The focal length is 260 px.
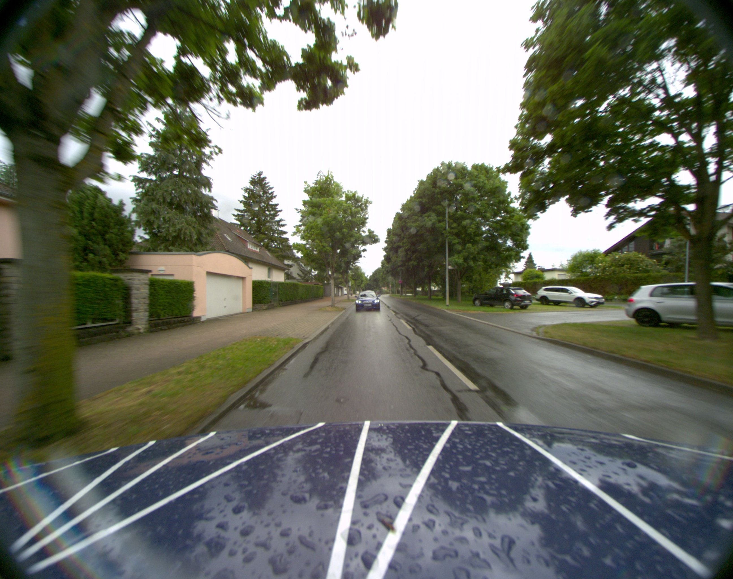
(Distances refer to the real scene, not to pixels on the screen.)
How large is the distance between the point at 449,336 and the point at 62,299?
412 inches

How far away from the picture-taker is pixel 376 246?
2141 cm

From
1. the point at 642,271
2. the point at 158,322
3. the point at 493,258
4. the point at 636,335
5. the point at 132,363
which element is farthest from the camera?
the point at 642,271

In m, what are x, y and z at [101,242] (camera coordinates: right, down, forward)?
(-10.34, -1.94, 9.97)

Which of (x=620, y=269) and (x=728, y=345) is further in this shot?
(x=620, y=269)

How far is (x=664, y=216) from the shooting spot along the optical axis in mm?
6752

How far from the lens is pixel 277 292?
2095 centimetres

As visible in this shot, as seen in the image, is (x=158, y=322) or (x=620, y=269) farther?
(x=620, y=269)

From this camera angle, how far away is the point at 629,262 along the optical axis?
27987 mm

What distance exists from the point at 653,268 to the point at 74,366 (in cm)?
4274

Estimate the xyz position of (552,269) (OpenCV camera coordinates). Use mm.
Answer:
(38234, -4859, 53257)

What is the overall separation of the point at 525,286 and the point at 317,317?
127ft

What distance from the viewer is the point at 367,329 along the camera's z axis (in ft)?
34.3

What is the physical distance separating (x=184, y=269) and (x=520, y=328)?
45.7 feet

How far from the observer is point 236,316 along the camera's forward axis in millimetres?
15064

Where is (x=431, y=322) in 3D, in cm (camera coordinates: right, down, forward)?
(293, 138, 1178)

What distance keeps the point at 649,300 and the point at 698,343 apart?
125 inches

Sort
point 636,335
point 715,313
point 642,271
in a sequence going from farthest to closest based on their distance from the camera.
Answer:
point 642,271 → point 636,335 → point 715,313

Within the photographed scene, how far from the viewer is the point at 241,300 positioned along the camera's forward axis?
17.0 meters

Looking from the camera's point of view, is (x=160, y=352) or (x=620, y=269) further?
(x=620, y=269)

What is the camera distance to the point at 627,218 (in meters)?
7.37

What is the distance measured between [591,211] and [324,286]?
119ft

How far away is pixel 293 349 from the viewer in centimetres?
697
